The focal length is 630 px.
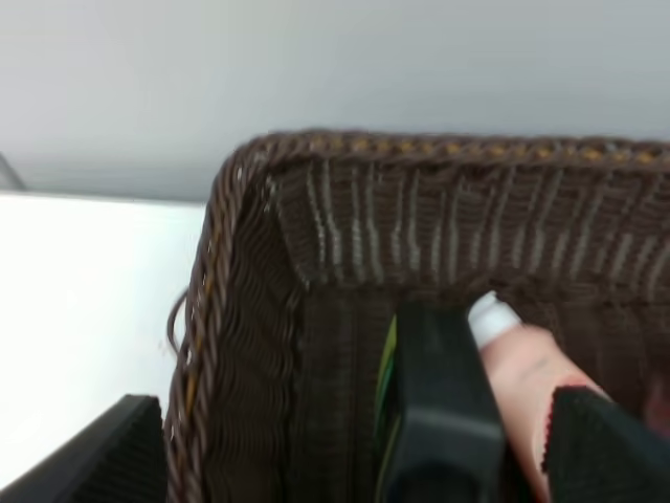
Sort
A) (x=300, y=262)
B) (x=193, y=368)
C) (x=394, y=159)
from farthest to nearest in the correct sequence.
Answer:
1. (x=300, y=262)
2. (x=394, y=159)
3. (x=193, y=368)

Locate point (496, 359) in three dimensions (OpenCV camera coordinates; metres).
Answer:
(0.072, 0.048, 0.293)

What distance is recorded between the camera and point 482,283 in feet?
1.144

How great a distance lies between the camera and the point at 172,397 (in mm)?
240

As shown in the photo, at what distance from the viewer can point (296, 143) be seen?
0.291m

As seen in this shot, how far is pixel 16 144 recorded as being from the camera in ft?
1.283

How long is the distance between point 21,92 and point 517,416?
31.1 centimetres

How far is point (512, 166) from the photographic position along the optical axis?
29.1cm

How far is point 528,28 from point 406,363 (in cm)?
17.3

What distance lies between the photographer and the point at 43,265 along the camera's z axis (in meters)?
0.314

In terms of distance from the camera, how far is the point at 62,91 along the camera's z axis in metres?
0.356

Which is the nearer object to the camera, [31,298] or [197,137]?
[31,298]

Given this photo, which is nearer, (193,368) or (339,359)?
(193,368)

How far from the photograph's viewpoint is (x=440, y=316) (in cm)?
28.3

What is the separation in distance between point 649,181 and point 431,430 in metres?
0.162

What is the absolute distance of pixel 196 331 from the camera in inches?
10.05

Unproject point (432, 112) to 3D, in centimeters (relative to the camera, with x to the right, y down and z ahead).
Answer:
(5.2, -8.0, 35.7)

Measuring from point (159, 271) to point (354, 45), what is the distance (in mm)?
149

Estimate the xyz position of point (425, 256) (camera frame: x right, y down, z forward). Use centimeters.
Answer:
(4.6, 0.1, 34.2)

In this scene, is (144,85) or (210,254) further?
(144,85)

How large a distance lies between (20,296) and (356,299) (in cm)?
16.7

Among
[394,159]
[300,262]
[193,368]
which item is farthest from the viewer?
[300,262]

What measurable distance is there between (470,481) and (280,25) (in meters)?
0.224
